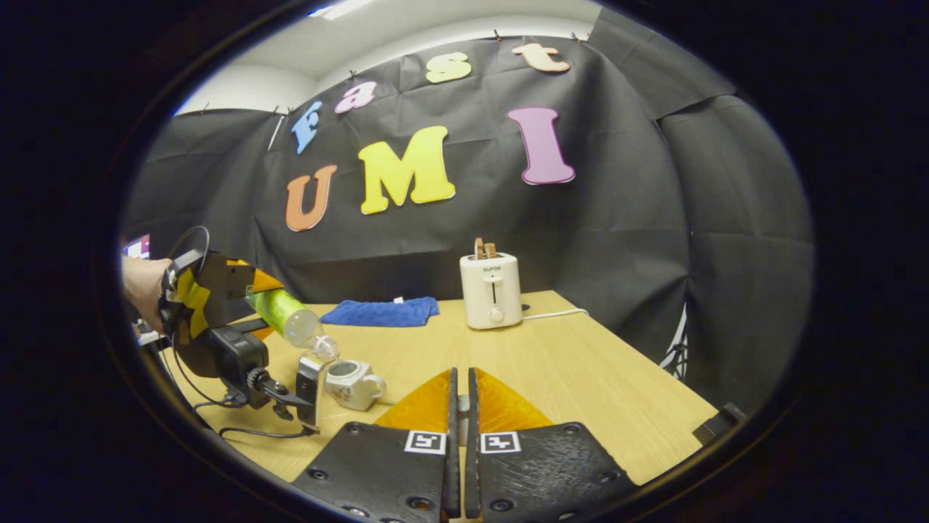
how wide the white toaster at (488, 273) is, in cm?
11.9
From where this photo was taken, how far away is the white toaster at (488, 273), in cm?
47.9
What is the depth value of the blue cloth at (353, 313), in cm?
66.0
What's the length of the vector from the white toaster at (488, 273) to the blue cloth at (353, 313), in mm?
438
